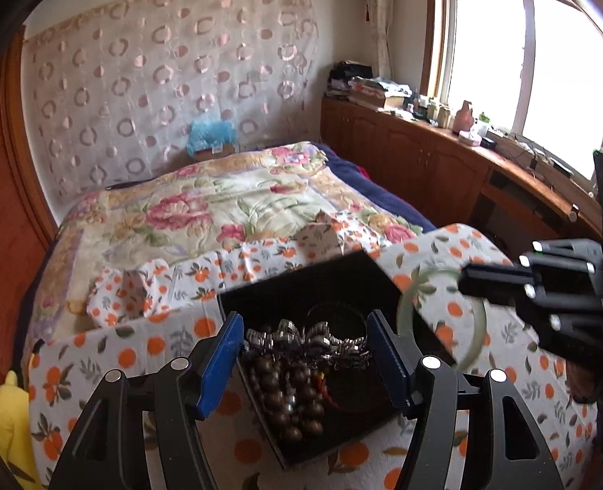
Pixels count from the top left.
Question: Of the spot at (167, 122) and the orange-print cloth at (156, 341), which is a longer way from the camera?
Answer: The spot at (167, 122)

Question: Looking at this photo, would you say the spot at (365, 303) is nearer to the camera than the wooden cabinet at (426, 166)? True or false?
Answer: True

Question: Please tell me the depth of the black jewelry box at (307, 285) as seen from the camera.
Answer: 19.4 cm

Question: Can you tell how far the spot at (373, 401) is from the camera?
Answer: 15.4 cm

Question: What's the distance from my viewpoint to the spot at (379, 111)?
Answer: 140.3 cm

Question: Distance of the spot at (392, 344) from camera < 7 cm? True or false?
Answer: False

